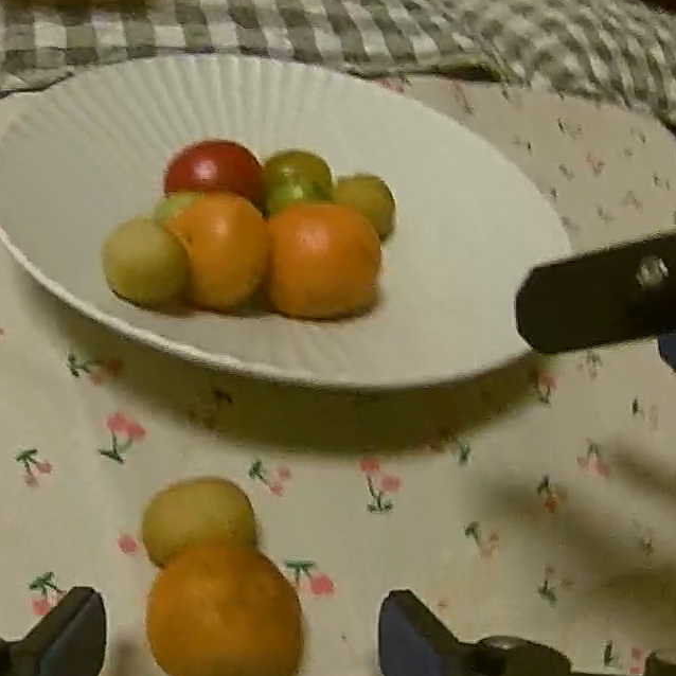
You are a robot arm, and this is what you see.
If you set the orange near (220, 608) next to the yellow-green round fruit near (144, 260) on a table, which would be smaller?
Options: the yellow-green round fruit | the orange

the yellow-green round fruit

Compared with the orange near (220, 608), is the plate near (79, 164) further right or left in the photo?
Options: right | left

left

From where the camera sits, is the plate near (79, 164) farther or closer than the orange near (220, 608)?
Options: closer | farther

farther

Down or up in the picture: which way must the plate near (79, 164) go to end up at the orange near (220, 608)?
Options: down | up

down

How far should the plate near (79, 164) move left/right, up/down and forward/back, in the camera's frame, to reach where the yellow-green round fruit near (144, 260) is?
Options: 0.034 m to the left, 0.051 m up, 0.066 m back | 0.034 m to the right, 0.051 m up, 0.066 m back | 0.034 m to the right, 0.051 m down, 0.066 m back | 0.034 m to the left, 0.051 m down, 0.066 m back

0.034 m to the right, 0.051 m down, 0.066 m back

